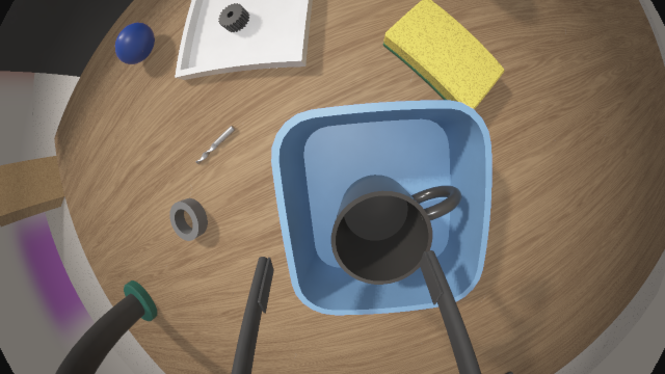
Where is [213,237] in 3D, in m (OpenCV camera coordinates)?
(-0.148, 0.063, 0.254)

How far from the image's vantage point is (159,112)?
234mm

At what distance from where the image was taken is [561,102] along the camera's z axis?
0.171 metres

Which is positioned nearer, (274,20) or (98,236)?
(274,20)

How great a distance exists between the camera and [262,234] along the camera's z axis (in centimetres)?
24.4

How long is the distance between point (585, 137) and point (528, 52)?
0.147 meters

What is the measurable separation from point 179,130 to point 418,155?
0.904 ft

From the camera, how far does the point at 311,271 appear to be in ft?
0.665

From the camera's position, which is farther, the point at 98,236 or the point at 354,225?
the point at 98,236

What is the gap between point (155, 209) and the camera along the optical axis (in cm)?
26.2

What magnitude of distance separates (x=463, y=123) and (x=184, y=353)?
0.614 m

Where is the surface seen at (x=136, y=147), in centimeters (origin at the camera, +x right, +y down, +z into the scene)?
(-28.9, -5.9, 24.9)

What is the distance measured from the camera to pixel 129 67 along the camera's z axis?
0.228 m

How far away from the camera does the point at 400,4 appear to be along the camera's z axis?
18.1cm

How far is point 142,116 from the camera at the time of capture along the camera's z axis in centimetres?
23.9

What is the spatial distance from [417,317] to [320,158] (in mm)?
225

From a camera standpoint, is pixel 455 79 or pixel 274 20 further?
pixel 274 20
